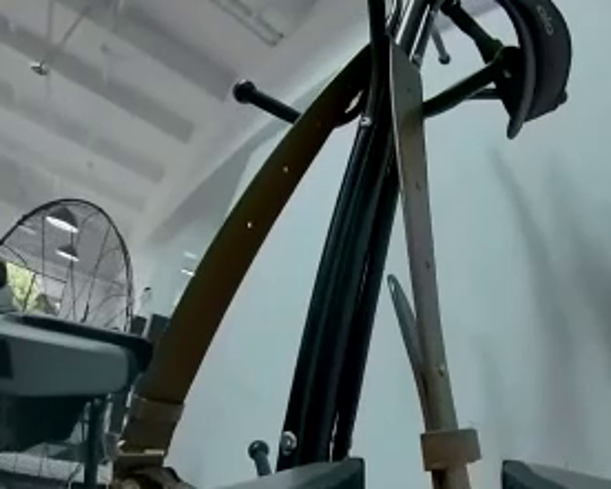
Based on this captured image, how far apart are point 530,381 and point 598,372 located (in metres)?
0.087

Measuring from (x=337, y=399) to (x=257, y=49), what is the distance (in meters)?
3.439

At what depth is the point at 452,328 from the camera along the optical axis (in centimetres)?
45.0

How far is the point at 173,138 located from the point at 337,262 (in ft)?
15.970

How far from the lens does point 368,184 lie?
262 mm

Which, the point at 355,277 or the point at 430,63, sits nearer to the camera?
the point at 355,277

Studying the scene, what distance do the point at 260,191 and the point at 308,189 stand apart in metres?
0.860

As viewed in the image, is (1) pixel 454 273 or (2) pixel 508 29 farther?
(2) pixel 508 29

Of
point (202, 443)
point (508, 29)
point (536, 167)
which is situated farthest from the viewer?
point (202, 443)

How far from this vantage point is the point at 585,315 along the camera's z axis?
298 millimetres

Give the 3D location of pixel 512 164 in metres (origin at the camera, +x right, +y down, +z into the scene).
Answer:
(0.333, -0.146, 0.485)

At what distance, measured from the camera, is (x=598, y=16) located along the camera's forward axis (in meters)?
0.458

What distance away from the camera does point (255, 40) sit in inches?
116.19

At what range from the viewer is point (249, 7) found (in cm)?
241.6

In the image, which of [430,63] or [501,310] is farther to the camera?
[430,63]

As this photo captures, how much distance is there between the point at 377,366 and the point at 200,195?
237.0 centimetres

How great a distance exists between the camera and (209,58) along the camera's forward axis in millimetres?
3450

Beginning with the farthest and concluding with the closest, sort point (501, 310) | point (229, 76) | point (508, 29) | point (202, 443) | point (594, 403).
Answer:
point (229, 76) → point (202, 443) → point (508, 29) → point (501, 310) → point (594, 403)

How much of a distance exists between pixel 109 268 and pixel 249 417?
3.629 metres

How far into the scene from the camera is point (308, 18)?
232.3cm

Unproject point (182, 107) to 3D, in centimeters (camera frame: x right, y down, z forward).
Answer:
(-149.1, -160.4, 404.7)

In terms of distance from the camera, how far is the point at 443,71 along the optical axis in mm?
777

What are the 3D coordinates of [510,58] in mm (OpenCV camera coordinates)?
(134, -140, 197)
